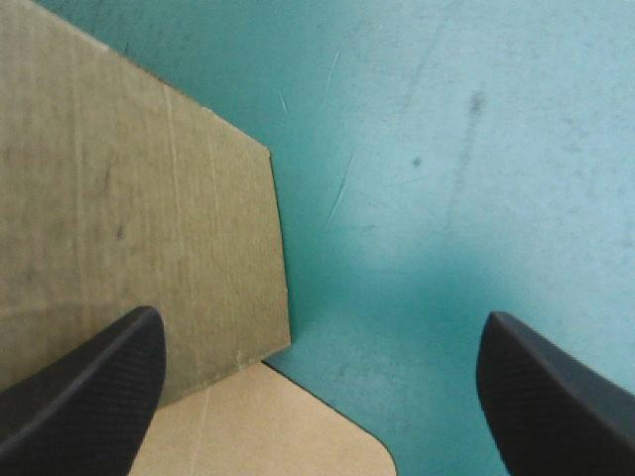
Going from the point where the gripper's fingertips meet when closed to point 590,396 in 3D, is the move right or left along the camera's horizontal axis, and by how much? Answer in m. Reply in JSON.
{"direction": "right", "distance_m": 0.045}

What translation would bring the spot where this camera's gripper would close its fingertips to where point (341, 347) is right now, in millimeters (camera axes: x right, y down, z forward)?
(11, 32, 114)

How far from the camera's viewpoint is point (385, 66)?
24.0cm

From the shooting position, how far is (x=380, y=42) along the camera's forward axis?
0.791ft

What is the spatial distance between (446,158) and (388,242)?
48mm

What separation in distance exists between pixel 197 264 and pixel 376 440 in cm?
13.1

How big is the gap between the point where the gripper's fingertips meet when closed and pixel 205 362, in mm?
52

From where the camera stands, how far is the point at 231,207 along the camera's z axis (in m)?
0.192

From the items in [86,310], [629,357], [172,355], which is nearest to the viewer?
[86,310]

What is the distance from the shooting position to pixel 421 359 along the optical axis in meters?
0.226

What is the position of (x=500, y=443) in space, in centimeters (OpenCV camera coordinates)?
(4.1, 5.1, 11.0)

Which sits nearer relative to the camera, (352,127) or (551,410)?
(551,410)

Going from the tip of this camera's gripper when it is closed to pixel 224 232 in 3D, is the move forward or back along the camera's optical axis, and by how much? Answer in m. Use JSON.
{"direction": "forward", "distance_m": 0.060}

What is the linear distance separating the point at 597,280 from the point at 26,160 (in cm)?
21.3

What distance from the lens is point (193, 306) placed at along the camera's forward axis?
153 mm

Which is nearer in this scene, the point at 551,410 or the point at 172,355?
the point at 551,410

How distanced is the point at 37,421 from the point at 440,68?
0.702ft

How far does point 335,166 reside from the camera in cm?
24.3

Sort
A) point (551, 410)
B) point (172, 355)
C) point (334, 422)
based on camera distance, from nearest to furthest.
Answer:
point (551, 410), point (172, 355), point (334, 422)

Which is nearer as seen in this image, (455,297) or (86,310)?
(86,310)

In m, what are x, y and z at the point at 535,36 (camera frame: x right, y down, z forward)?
(0.099, -0.081, 0.223)

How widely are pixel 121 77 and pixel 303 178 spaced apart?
0.407 ft

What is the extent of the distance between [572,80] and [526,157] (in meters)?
0.038

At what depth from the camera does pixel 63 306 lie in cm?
10.4

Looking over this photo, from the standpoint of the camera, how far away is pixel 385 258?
23.4cm

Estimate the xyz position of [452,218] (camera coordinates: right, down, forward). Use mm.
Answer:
(63, 2, 227)

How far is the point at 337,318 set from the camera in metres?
0.237
